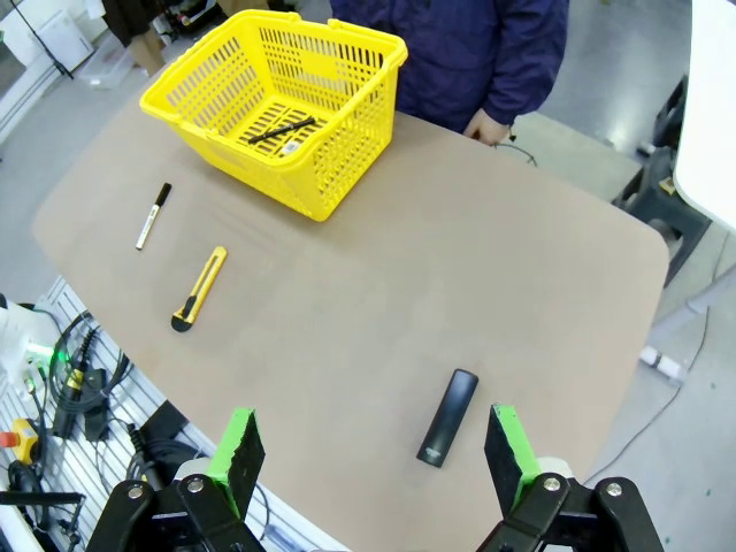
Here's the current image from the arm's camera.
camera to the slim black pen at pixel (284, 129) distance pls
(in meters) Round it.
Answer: It's roughly 0.69 m from the lens.
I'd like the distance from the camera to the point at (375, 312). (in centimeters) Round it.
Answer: The point at (375, 312) sits about 55 cm away.
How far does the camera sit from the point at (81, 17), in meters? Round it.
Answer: Close to 2.49 m.
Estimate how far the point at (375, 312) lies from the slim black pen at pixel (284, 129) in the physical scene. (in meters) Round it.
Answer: About 0.37 m.
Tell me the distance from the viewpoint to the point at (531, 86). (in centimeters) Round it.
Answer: 68 cm.
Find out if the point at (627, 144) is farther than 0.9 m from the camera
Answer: yes
